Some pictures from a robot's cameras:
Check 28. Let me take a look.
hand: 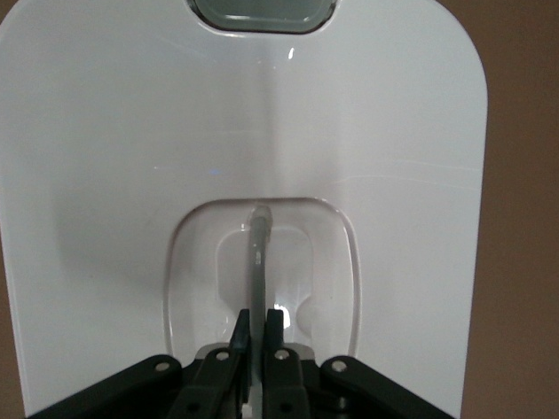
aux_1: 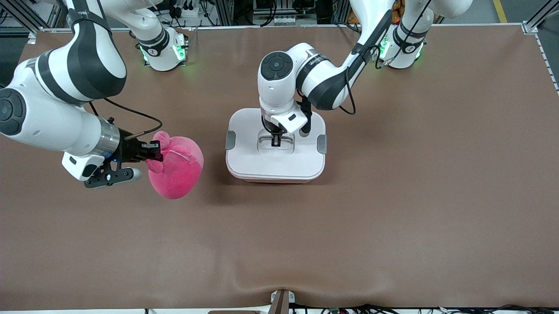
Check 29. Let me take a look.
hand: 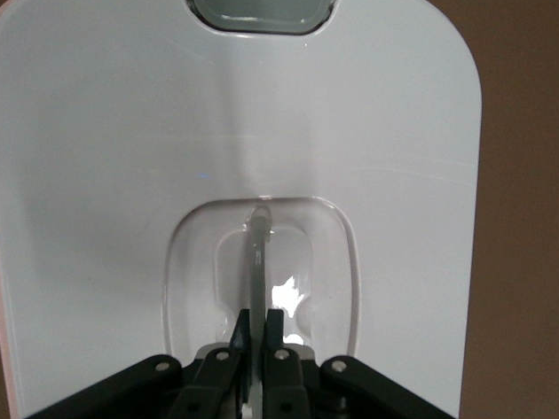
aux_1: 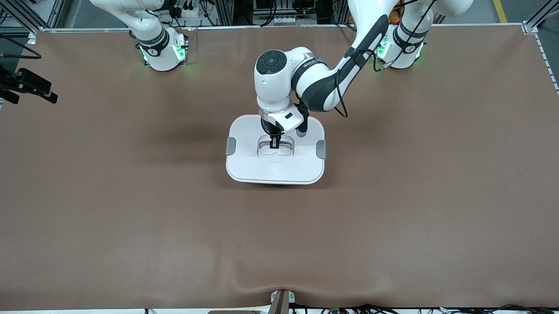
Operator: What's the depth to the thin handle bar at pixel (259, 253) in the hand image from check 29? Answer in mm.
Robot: roughly 154 millimetres
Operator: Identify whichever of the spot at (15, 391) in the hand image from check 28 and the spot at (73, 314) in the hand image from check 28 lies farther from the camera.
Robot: the spot at (15, 391) in the hand image from check 28
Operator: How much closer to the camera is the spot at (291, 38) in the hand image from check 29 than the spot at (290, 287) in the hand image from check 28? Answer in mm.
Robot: 34 millimetres
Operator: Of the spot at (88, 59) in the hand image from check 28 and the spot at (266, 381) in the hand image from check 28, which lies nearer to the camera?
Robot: the spot at (266, 381) in the hand image from check 28
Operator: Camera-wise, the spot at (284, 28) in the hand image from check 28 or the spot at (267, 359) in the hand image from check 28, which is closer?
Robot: the spot at (267, 359) in the hand image from check 28
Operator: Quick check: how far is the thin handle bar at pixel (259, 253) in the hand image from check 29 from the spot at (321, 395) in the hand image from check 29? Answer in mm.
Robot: roughly 65 millimetres
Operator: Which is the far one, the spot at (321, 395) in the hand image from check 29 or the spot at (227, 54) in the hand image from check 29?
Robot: the spot at (227, 54) in the hand image from check 29
